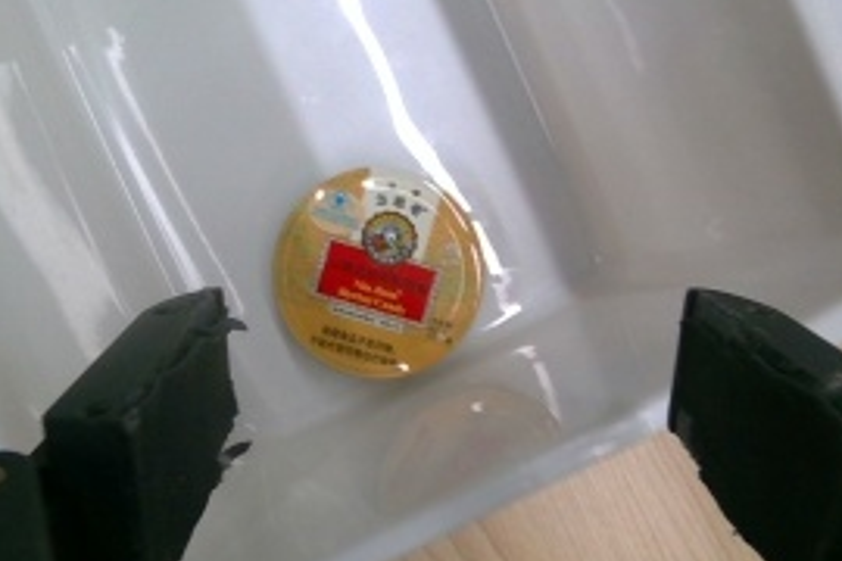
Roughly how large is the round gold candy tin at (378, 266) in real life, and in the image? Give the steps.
Real size ≈ 6.7 cm
Opposite edges: (378, 169), (378, 375)
Size in pixels = 375 - 169 = 206 px
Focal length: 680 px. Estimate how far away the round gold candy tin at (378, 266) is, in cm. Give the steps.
Depth = focal length · real size / size in pixels = 680 · 6.7 / 206 = 22.1 cm
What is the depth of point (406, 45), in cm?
24.6
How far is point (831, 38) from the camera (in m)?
0.13
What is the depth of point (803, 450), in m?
0.07
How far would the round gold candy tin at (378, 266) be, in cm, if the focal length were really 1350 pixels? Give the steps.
Depth = focal length · real size / size in pixels = 1350 · 6.7 / 206 = 43.9 cm
